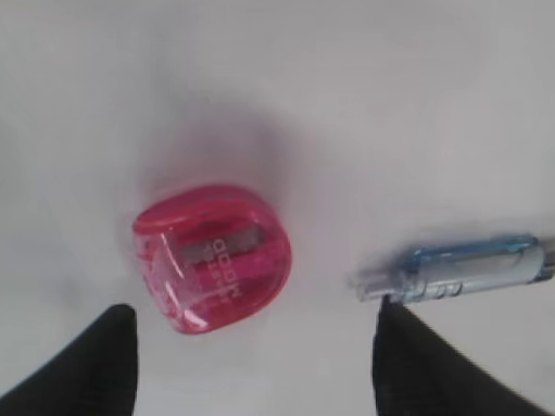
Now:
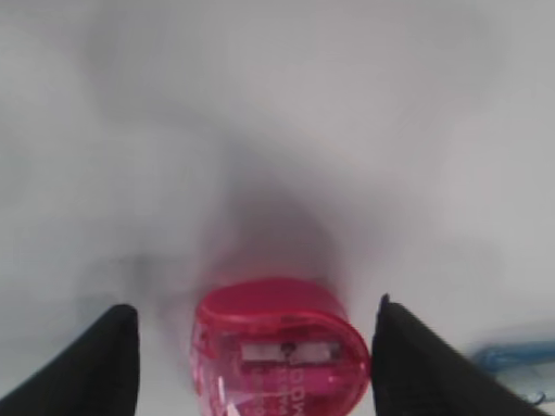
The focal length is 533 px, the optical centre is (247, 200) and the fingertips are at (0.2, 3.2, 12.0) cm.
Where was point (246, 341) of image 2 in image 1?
[183, 239]
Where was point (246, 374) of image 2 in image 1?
[187, 269]
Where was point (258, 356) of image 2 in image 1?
[195, 252]
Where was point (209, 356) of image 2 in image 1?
[155, 261]
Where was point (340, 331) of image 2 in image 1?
[264, 221]
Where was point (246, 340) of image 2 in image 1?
[183, 238]
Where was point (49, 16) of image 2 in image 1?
out of view
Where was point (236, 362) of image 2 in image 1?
[178, 259]
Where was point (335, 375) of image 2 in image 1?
[263, 255]
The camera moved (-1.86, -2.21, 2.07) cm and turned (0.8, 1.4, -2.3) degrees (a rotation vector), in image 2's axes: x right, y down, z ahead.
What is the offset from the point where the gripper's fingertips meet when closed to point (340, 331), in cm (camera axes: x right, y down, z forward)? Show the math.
Same point in image 1: (264, 221)
Lens distortion: small
With the camera's turn undone = (264, 221) rotated by (-0.8, -1.4, 2.3) degrees = (250, 229)
Shift in y = 229 - 331 = -102 px
Pixels from centre = 229 - 200 = 29 px
Depth = (focal length · move down - pixels from centre · move ahead) / shift = (533 · (-2.21) - 29 · 2.07) / (-102) = (-1177.93 - 60.03) / (-102) = -1237.96 / (-102) = 12.1 cm
Right of the camera = (x - centre x) · depth / focal length = (340 - 247) · 12.1 / 533 = 2.1 cm
Down from the camera = (y - centre y) · depth / focal length = (331 - 200) · 12.1 / 533 = 3.0 cm
From the fingertips = (right, down, depth) - fingertips = (2.1, 3.0, 12.1) - (0.2, 3.2, 12.0) = (1.9, -0.2, 0.1) cm
Would the fingertips close on that exact spot? yes
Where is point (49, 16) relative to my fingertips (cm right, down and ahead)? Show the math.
Same point in image 1: out of view, so can't triangulate
Depth by eye ≈ 10.4 cm
Right of the camera = (x - centre x) · depth / focal length = (49 - 247) · 10.4 / 533 = -3.9 cm
Down from the camera = (y - centre y) · depth / focal length = (16 - 200) · 10.4 / 533 = -3.6 cm
From the fingertips = (right, down, depth) - fingertips = (-3.9, -3.6, 10.4) - (0.2, 3.2, 12.0) = (-4.1, -6.8, -1.6) cm
Would the fingertips close on that exact spot? no
